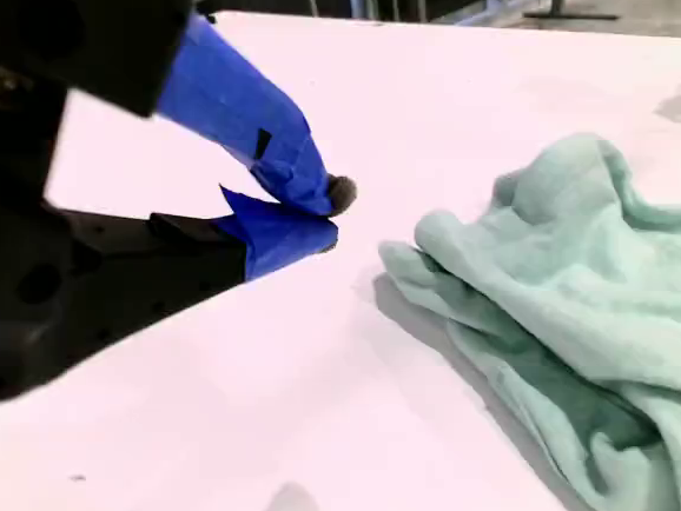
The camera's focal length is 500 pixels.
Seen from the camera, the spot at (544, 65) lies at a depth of 15.8 inches.
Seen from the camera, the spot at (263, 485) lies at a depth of 6.3 inches.
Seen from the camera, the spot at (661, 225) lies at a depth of 8.1 inches.
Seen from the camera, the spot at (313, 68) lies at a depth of 20.7 inches.
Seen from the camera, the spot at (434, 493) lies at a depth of 5.8 inches.
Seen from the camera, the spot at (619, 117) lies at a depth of 12.0 inches.
